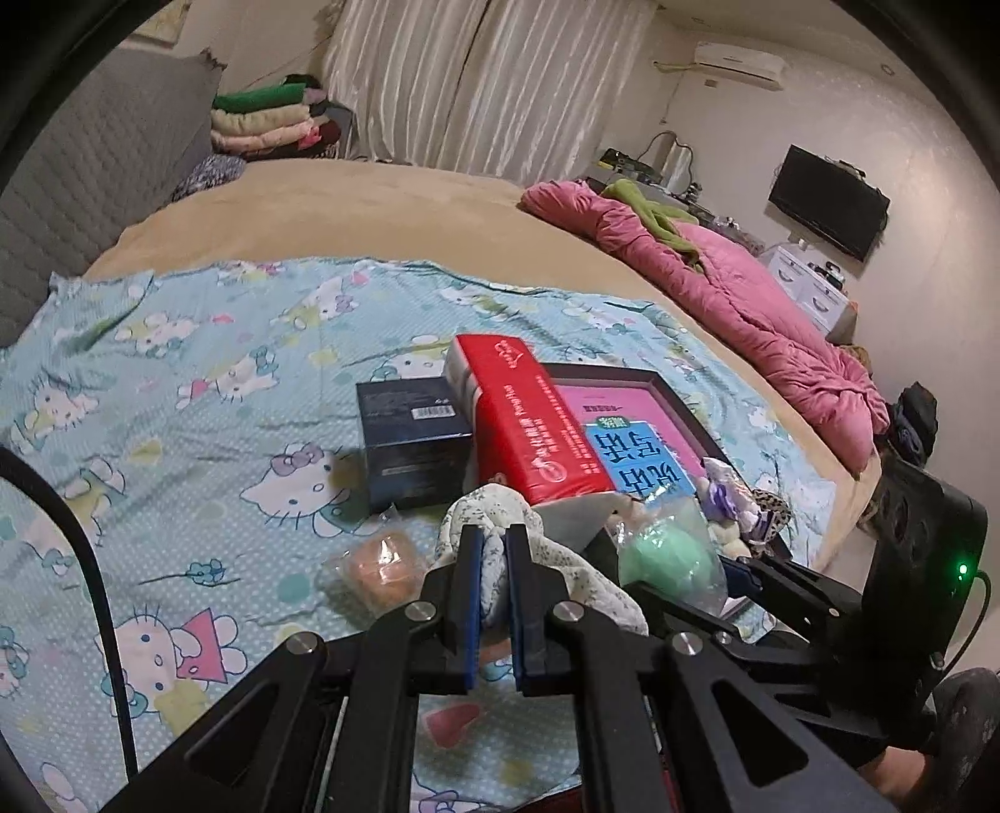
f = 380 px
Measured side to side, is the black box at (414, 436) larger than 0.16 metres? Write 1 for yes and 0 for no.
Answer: 0
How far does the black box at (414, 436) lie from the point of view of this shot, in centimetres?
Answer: 25.2 centimetres
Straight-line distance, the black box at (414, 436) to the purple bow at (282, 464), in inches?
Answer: 4.8 inches
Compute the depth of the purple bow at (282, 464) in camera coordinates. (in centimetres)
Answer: 27.5 centimetres
